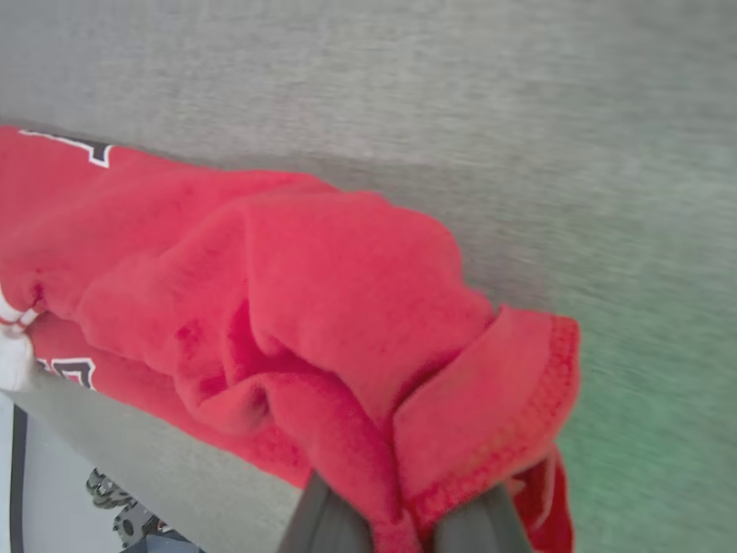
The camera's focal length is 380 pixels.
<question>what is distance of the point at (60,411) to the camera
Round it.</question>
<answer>Close to 24 centimetres.</answer>
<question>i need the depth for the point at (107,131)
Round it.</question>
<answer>18 centimetres.</answer>
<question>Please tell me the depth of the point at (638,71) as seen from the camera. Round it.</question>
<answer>Depth: 9 centimetres.</answer>
